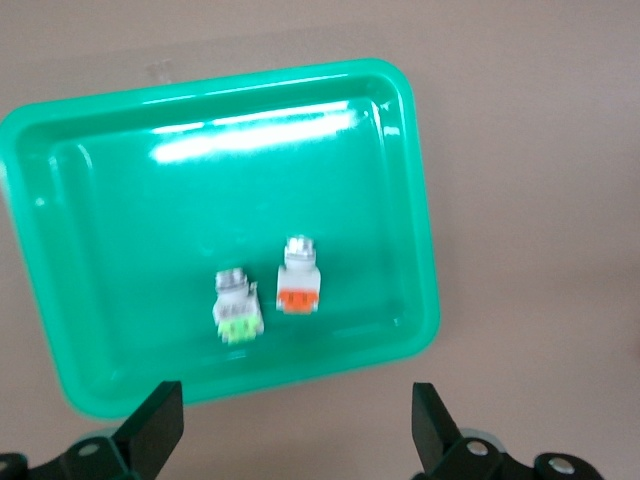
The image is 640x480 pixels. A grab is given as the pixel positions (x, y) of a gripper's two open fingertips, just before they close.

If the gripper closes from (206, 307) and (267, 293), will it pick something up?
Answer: Yes

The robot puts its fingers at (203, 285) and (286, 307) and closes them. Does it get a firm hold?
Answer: No

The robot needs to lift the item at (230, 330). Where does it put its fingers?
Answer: [[206, 266], [269, 333]]

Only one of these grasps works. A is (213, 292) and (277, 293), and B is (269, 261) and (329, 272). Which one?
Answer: B

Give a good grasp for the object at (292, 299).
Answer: [[267, 270], [328, 271]]

